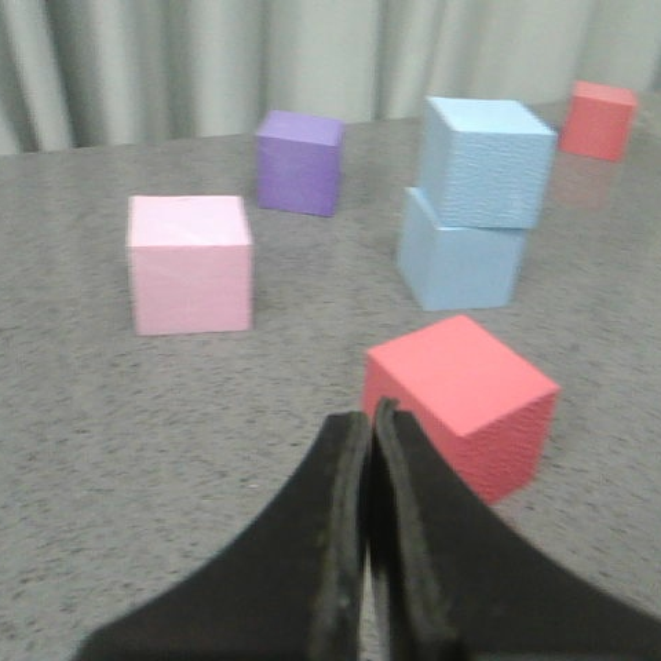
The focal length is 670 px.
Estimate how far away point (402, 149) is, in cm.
67.2
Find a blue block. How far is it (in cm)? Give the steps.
Position in the image: (488, 150)
Edges: (422, 161), (550, 166)
Span in pixels = √((550 - 422)² + (166 - 161)²) = 128 px
Real span ≈ 7.7 cm
Depth = focal length · real span / span in pixels = 670 · 7.7 / 128 = 40.3 cm
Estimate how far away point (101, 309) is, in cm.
40.3
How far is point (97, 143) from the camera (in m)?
0.63
